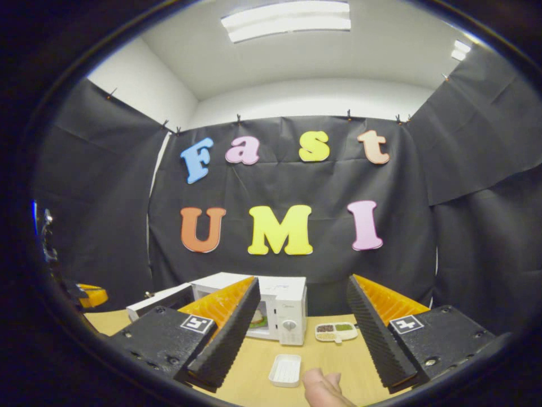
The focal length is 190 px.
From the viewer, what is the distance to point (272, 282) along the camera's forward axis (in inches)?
26.04

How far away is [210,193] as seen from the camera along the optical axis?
106.2 centimetres

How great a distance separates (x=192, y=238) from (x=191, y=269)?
21.3 centimetres

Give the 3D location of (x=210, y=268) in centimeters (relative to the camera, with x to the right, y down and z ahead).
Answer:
(-36.0, 41.5, 93.2)

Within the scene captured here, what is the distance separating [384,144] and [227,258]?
1.22 m

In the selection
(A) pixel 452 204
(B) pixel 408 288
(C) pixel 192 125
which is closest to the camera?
(A) pixel 452 204

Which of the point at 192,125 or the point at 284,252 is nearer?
the point at 284,252

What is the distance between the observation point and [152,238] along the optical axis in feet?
3.10

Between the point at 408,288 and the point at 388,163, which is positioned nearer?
the point at 408,288

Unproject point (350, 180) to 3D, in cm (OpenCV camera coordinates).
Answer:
(43.9, -15.1, 92.5)

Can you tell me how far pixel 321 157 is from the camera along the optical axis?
101.1cm

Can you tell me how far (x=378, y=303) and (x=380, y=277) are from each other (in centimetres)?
88.4

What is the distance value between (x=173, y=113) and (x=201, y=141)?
40.96 inches

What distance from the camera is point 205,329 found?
0.07 meters

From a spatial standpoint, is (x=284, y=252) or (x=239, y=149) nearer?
(x=284, y=252)

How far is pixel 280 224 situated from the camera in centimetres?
96.1

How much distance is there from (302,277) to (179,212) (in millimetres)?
818

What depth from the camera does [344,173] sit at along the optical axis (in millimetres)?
948

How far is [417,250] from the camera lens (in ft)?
2.24

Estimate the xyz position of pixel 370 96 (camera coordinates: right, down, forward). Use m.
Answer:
(1.023, -1.358, 1.409)

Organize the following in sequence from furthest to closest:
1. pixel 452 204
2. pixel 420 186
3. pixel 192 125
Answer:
pixel 192 125 → pixel 420 186 → pixel 452 204

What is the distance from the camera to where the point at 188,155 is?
1.14 meters

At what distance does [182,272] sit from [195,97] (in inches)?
93.84
